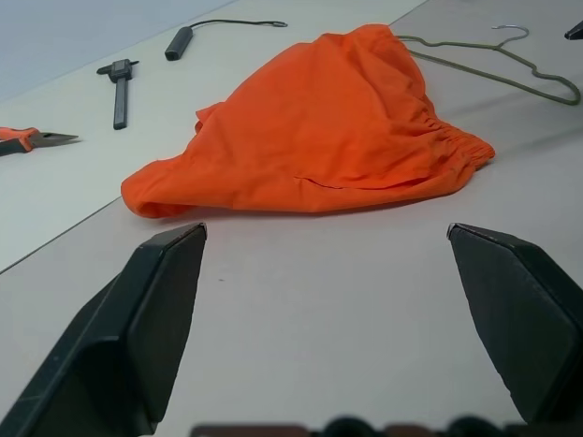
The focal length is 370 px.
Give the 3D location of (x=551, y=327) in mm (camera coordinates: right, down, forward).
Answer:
(46, 19, 64)

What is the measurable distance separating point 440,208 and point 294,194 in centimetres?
12.5

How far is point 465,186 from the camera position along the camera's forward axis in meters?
0.33

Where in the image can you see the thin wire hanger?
(489, 62)

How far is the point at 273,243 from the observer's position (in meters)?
0.31

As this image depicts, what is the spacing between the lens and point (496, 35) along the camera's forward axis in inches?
20.57

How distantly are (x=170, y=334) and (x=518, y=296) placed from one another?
71 millimetres

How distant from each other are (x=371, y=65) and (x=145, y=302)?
1.322ft

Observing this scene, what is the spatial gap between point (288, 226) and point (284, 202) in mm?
22

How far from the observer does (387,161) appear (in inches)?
13.31

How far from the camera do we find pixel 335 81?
1.312 ft

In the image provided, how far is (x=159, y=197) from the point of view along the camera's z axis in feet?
1.05

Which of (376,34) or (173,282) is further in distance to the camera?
(376,34)

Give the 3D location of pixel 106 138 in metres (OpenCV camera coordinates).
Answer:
(-0.240, -0.104, 0.476)

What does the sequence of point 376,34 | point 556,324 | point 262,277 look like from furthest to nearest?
1. point 376,34
2. point 262,277
3. point 556,324

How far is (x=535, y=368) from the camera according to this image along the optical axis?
6.8cm

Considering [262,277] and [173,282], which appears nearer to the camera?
[173,282]

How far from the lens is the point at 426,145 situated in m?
0.34
